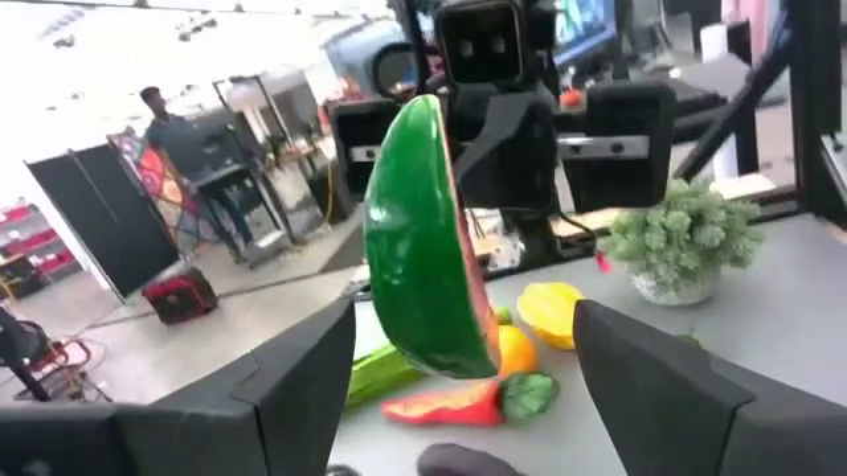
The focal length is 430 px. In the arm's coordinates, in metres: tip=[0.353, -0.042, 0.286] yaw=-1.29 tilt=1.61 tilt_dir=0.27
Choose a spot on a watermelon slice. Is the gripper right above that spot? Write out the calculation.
Watermelon slice: at (428, 286)
Spot straight below the gripper: (467, 316)
Gap right in the image ≈ -0.007 m
Gap up in the image ≈ 0.002 m
Image right, in the arm's axes = (cos(yaw), sin(yaw)) = (cos(-1.29), sin(-1.29)) = (0.277, -0.961)
Image up, in the arm's axes = (-sin(yaw), cos(yaw)) = (0.961, 0.277)
Move = gap right · image right + gap up · image up = -0.007 · (0.277, -0.961) + 0.002 · (0.961, 0.277) = (0.000, 0.007) m
Target = tip + move = (0.353, -0.042) + (0.000, 0.007) = (0.353, -0.035) m
Distance to move = √(0.000² + 0.007²) = 0.007 m
Lined up (within 0.02 m)? 0.007 < 0.02, so yes
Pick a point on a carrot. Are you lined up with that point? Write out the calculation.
Carrot: at (516, 397)
Spot straight below the gripper: (467, 316)
Gap right in the image ≈ 0.009 m
Gap up in the image ≈ 0.251 m (as if seen from straight overhead; perspective puts the point's pixel below the landing spot)
Image right, in the arm's axes = (cos(yaw), sin(yaw)) = (cos(-1.29), sin(-1.29)) = (0.277, -0.961)
Image up, in the arm's axes = (-sin(yaw), cos(yaw)) = (0.961, 0.277)
Move = gap right · image right + gap up · image up = 0.009 · (0.277, -0.961) + 0.251 · (0.961, 0.277) = (0.244, 0.061) m
Target = tip + move = (0.353, -0.042) + (0.244, 0.061) = (0.597, 0.019) m
Distance to move = √(0.244² + 0.061²) = 0.252 m
Lined up (within 0.02 m)? 0.252 ≥ 0.02, so no
